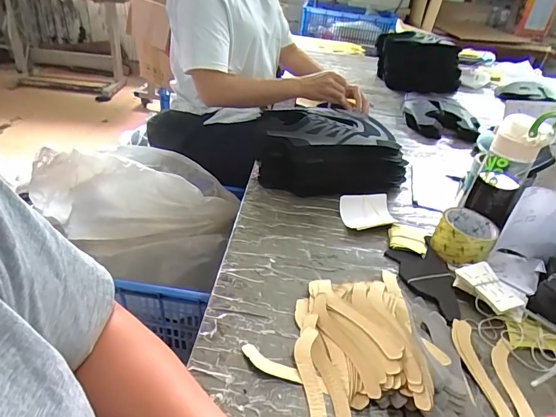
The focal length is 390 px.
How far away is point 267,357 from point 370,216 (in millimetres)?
360

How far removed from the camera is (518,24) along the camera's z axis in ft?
7.053

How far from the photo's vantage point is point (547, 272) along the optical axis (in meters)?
0.562

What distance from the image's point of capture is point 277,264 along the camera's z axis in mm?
580

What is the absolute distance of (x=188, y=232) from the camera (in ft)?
2.981

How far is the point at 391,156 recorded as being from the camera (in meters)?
0.750

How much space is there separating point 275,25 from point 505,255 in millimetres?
1168

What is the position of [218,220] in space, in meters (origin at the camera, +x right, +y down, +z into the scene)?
(-0.145, 0.029, 0.932)

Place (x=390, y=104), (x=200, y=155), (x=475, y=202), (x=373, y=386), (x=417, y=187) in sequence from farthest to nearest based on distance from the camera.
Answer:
1. (x=390, y=104)
2. (x=200, y=155)
3. (x=417, y=187)
4. (x=475, y=202)
5. (x=373, y=386)

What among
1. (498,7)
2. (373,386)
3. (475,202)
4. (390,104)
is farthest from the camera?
(498,7)

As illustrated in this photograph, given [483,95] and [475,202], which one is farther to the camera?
[483,95]

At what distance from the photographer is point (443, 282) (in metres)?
0.571

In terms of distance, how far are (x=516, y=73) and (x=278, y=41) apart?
0.898 meters

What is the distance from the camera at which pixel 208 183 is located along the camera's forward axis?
105.6 cm

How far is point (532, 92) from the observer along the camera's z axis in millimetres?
1239

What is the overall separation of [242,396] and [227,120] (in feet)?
2.801

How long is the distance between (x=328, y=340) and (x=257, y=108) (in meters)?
0.706

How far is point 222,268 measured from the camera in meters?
0.561

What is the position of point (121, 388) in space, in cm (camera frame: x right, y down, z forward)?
(-12.6, 14.6, 31.2)

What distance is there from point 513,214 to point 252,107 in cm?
67.3

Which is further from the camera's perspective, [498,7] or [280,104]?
[498,7]

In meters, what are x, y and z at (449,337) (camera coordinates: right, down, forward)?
(0.215, 0.162, 0.484)
